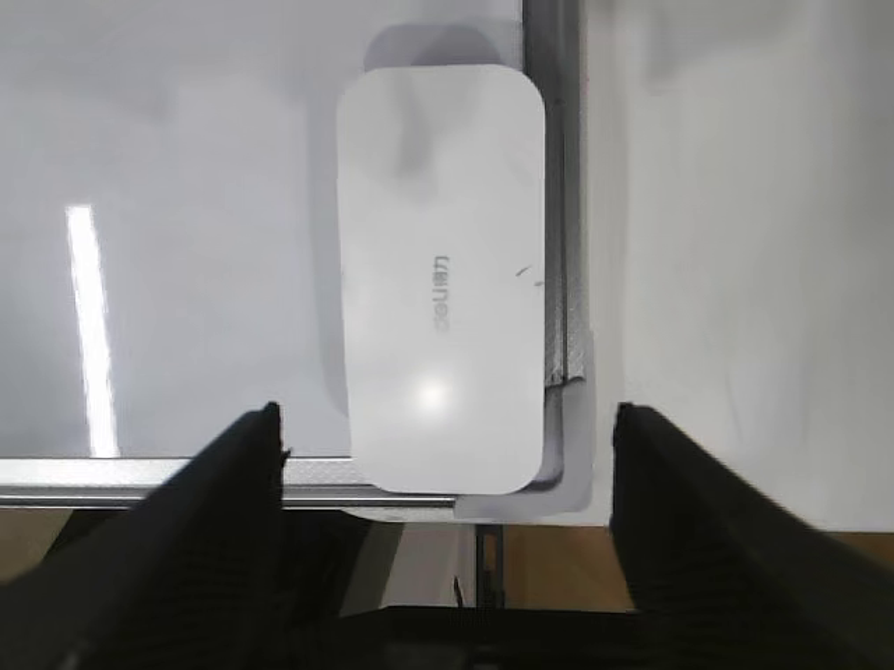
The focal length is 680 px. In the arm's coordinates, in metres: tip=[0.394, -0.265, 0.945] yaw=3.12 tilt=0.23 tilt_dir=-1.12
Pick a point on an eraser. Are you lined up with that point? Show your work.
Eraser: pixel (440, 281)
Spot straight below the gripper: (469, 327)
Offset right in the picture ~ -0.009 m
Offset up in the picture ~ 0.014 m
Picture right, in the arm's axes = (cos(yaw), sin(yaw)) = (cos(3.12), sin(3.12)) = (-1.000, 0.022)
Picture up, in the arm's axes = (-sin(yaw), cos(yaw)) = (-0.022, -1.000)
Move = offset right * picture right + offset up * picture up = -0.009 * (-1.000, 0.022) + 0.014 * (-0.022, -1.000) = (0.009, -0.014) m
Goal = tip + move = (0.394, -0.265) + (0.009, -0.014) = (0.403, -0.279) m
Length of the move = sqrt(0.009**2 + (-0.014)**2) = 0.017 m
Lined up (within 0.02 m)? 0.017 < 0.02, so yes
